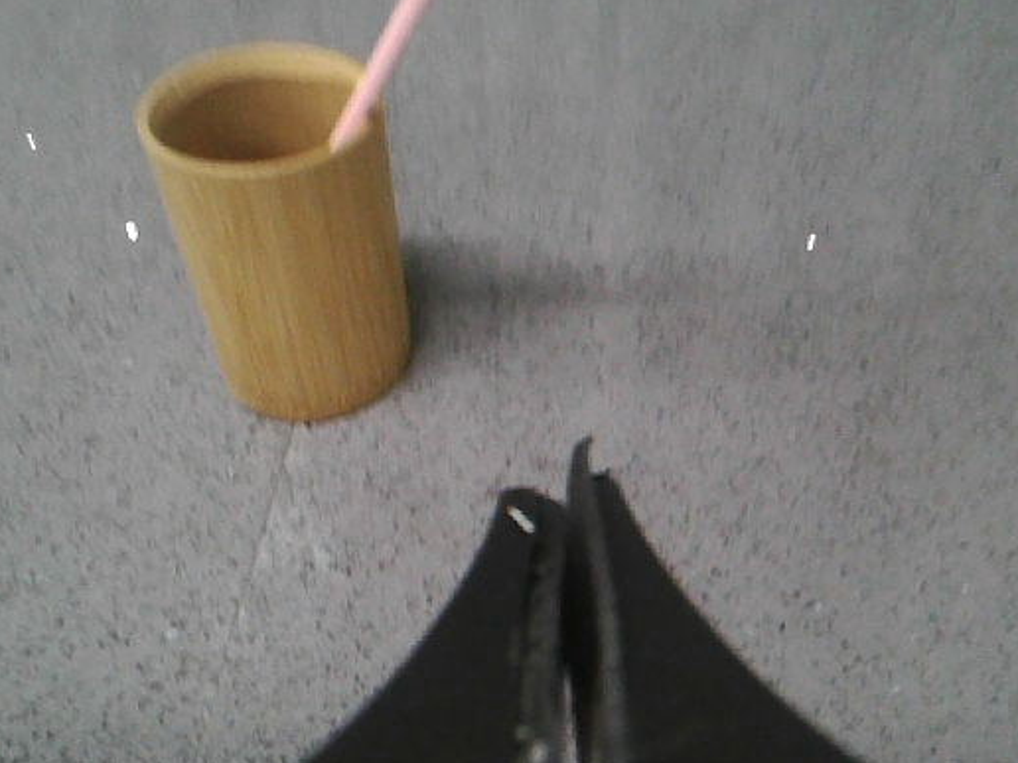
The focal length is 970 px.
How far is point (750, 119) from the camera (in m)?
0.555
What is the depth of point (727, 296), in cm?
45.0
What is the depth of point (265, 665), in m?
0.327
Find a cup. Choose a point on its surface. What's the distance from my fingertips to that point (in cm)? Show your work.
Where the fingertips would meet: at (569, 559), depth ≈ 11.7 cm
Cup: at (285, 225), depth ≈ 32.5 cm
Ahead = object depth - fingertip depth = 32.5 - 11.7 = 20.8 cm
Right of the fingertips ≈ -9.0 cm
Down from the fingertips ≈ -5.4 cm
Distance = √(ahead² + right² + down²) = √(20.8² + (-9.0)² + (-5.4)²) = 23.3 cm
